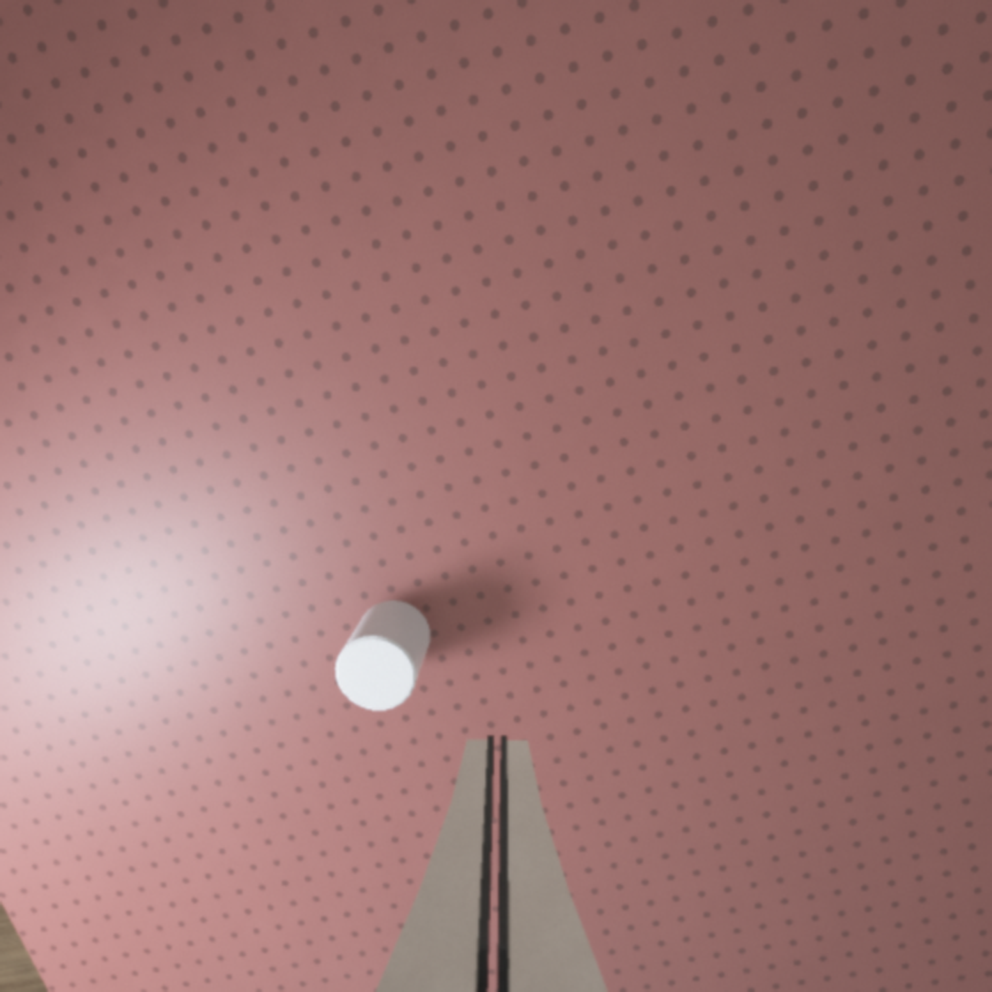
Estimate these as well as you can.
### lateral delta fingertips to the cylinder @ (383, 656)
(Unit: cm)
Left by 6.8cm.

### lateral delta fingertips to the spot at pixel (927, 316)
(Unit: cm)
Right by 23.9cm.

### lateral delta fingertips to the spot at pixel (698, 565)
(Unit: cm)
Right by 12.4cm.

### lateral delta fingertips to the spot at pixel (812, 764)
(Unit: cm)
Right by 20.9cm.

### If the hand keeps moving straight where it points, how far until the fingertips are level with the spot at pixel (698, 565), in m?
Around 0.286m.

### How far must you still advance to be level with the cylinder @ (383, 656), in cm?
Around 24.1cm.

